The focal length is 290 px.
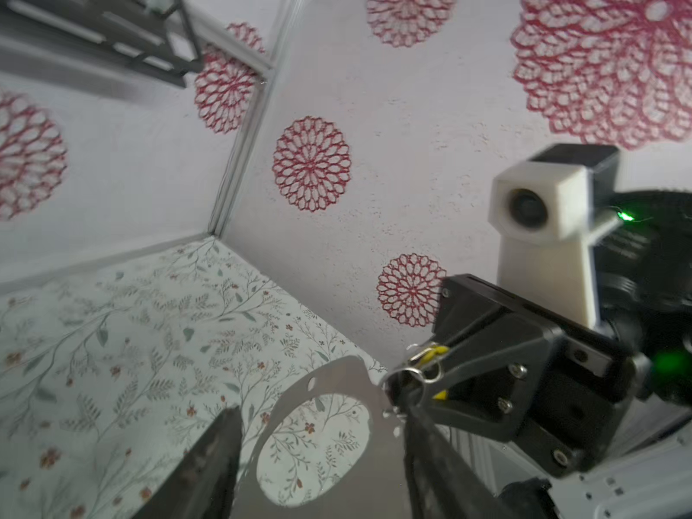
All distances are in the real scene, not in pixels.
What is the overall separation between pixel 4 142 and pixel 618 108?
0.92m

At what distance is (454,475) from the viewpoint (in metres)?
0.07

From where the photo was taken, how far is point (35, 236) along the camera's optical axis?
0.41 m

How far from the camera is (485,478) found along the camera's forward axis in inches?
23.37

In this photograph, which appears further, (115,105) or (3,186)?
(115,105)

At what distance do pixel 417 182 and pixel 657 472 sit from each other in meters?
0.52

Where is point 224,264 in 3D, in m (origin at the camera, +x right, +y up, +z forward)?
(-0.294, -0.012, 0.674)

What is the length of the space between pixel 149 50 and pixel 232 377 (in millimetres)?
434

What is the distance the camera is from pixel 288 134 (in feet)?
2.31

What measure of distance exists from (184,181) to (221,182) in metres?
0.13

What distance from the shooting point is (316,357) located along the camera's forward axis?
594mm

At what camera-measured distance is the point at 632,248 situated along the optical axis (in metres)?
0.19

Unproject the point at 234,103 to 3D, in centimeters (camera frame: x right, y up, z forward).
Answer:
(-25.7, 33.4, 64.2)

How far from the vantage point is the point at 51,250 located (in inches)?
17.36

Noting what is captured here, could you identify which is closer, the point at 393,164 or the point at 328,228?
the point at 393,164

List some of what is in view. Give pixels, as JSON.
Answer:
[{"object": "keyring", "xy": [429, 357]}]

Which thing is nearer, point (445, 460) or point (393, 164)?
point (445, 460)

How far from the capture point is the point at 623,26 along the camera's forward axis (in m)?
0.51
